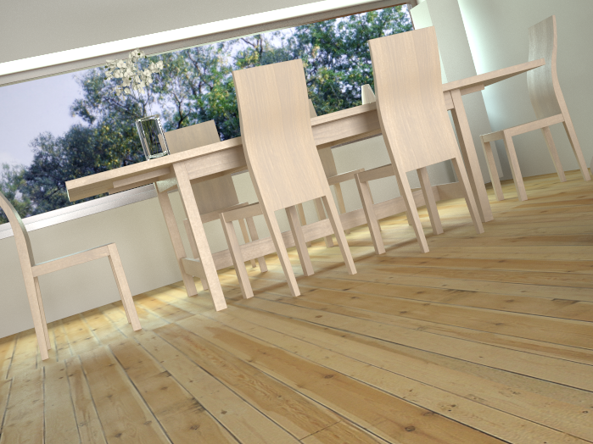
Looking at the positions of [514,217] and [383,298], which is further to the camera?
[514,217]

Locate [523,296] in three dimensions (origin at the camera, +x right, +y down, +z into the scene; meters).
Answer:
(0.66, 0.22, 2.15)

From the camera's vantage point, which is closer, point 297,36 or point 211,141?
point 211,141

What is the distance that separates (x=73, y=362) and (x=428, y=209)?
1.95 meters

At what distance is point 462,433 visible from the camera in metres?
1.31

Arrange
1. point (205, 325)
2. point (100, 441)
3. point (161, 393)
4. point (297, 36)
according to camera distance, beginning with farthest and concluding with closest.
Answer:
1. point (297, 36)
2. point (205, 325)
3. point (161, 393)
4. point (100, 441)

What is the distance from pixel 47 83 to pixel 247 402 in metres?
4.45

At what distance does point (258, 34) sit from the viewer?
6260mm

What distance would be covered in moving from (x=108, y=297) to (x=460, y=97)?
2.89m

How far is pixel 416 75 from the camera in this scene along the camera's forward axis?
353cm

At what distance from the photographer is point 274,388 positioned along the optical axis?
1949 mm

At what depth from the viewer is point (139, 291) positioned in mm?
5457

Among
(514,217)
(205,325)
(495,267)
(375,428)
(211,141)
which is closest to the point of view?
(375,428)

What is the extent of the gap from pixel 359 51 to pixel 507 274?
4388mm

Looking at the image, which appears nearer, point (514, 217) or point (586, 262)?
point (586, 262)

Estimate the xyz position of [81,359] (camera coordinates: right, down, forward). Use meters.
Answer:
(-0.93, 0.60, 3.30)

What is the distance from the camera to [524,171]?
596 cm

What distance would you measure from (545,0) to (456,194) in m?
1.91

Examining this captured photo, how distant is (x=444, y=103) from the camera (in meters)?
3.62

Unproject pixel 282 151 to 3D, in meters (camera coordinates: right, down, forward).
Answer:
(-0.06, -0.32, 3.41)

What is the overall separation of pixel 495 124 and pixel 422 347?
457 centimetres

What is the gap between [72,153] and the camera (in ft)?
18.9

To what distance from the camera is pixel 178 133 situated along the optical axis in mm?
4989
